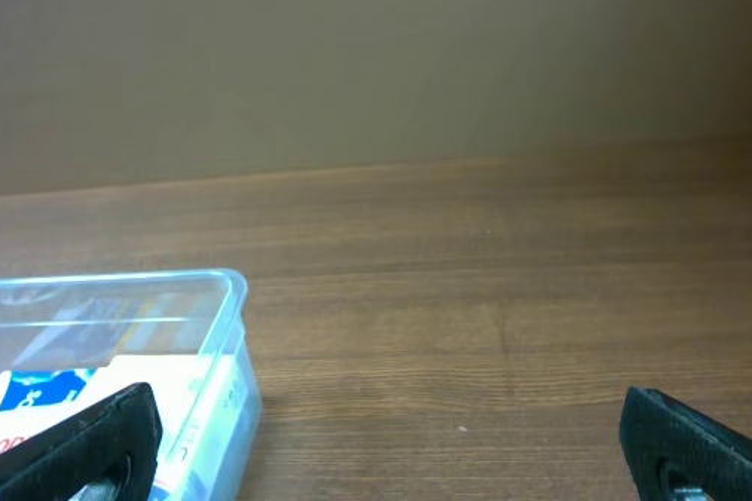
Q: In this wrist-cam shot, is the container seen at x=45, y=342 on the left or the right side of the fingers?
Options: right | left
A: left
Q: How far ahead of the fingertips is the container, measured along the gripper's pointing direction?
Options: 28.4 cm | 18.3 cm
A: 18.3 cm
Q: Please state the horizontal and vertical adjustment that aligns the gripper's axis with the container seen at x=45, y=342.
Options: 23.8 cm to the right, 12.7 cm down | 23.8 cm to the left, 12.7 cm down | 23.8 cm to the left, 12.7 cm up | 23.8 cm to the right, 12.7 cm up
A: 23.8 cm to the left, 12.7 cm down
